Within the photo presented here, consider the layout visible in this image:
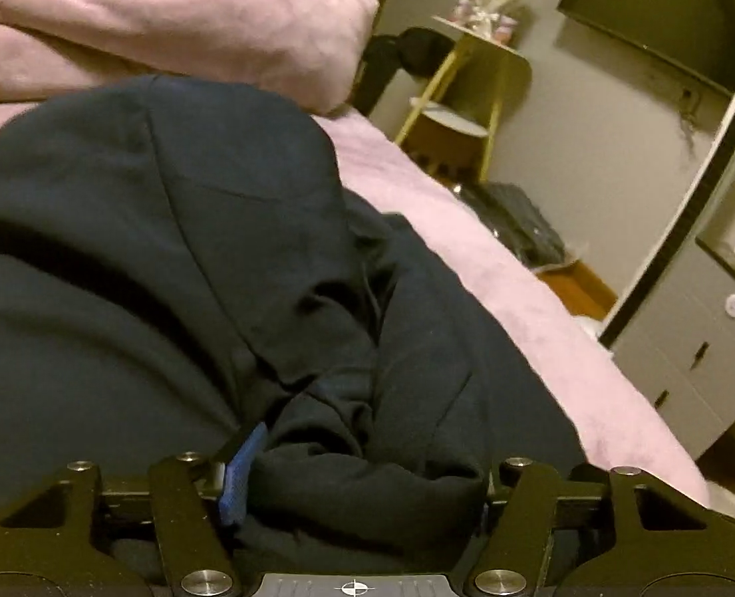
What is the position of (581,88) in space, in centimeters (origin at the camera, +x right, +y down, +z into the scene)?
(87.4, -86.0, 177.5)

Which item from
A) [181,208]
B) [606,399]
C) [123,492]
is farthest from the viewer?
[606,399]

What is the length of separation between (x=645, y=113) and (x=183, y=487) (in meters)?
1.96

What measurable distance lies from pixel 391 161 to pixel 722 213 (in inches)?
48.71

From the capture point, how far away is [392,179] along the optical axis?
24.36 inches

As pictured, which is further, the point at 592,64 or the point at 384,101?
the point at 384,101

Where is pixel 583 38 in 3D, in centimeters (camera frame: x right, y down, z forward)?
(90.0, -109.1, 173.8)

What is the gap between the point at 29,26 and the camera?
47.0cm

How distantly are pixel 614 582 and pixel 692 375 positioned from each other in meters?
1.35

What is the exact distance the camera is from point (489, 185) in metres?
2.00

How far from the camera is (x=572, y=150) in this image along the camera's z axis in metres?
1.84

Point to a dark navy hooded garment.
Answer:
(165, 278)

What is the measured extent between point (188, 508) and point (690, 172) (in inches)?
72.95

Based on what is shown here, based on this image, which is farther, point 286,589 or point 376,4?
point 376,4

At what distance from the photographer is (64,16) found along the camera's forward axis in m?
0.48

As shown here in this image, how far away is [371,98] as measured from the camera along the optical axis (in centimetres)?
229.5

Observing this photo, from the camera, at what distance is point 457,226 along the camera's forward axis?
0.57 metres

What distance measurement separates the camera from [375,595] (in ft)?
0.19
